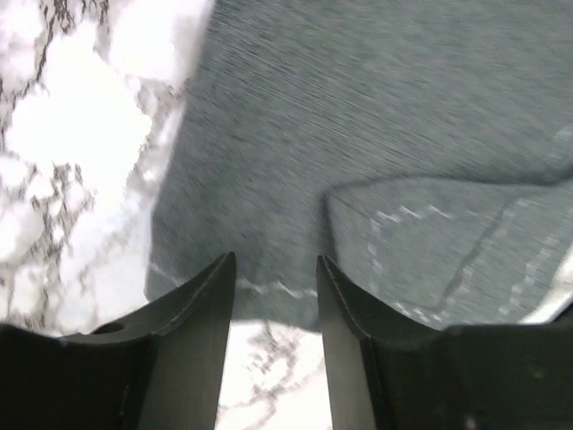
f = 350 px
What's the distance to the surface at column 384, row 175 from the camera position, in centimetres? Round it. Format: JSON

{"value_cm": 18}

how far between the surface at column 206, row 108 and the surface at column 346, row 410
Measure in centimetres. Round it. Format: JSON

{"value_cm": 13}

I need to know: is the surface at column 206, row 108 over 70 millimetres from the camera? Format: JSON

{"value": true}

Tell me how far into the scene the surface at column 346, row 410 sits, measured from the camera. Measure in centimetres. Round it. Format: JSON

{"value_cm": 7}

